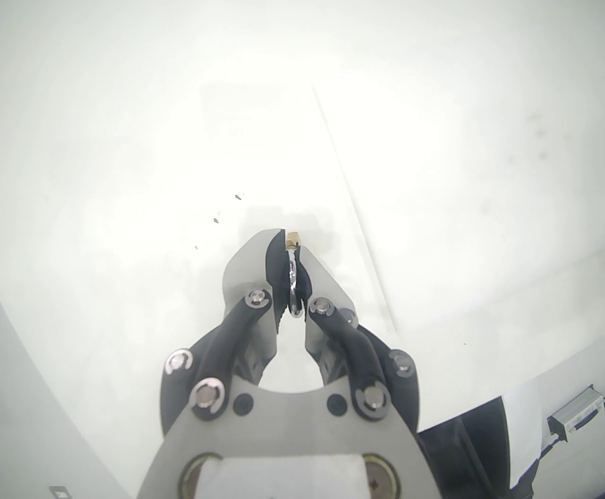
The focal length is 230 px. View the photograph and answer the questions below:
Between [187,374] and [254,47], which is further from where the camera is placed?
[254,47]

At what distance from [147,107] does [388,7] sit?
0.587ft

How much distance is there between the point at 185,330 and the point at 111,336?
2.38 inches

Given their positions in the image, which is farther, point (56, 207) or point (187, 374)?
point (56, 207)

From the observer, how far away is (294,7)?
140mm

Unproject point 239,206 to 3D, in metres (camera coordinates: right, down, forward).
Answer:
(-0.038, -0.030, 0.160)

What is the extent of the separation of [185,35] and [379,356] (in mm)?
216

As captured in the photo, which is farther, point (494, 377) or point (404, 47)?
point (494, 377)

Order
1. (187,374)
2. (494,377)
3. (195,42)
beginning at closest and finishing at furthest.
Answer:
(187,374) → (195,42) → (494,377)

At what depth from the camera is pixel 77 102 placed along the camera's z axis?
14.4 centimetres

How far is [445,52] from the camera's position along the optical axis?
0.147 metres

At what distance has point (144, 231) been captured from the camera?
160 mm

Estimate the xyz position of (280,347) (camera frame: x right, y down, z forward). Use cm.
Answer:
(-1.0, 7.7, 17.7)

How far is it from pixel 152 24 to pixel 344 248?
0.667 ft

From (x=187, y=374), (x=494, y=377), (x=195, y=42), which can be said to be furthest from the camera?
(x=494, y=377)

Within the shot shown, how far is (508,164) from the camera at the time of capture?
0.530 feet

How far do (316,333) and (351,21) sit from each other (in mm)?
197

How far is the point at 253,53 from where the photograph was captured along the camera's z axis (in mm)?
144

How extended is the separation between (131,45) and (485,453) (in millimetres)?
1029

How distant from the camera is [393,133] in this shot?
155 millimetres

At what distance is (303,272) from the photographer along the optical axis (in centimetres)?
10.4

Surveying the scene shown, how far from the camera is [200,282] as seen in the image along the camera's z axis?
0.167 m

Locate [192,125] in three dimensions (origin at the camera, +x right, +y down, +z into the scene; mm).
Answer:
(-69, -84, 150)
